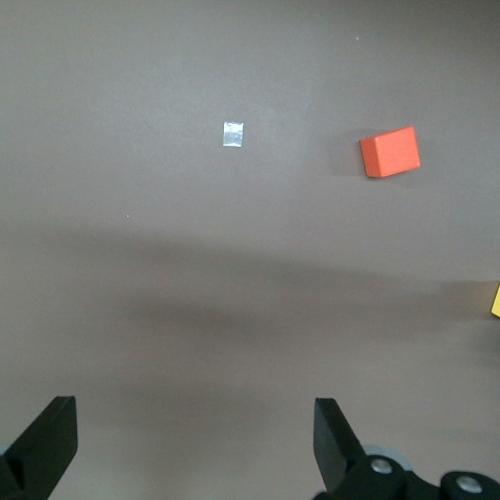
(1) The red block near (391,153) - up or down from the gripper's centerline in the wrist image? Use a full sentence.
Solution: To aim directly at the red block near (391,153), the end effector must shift, in its own camera frame, up.
(2) How far across, left or right, is the red block near (391,153) from the jaws? Roughly is fine. Use a full sentence.
Solution: The left-right offset of the red block near (391,153) with respect to the end effector is 21 centimetres right.
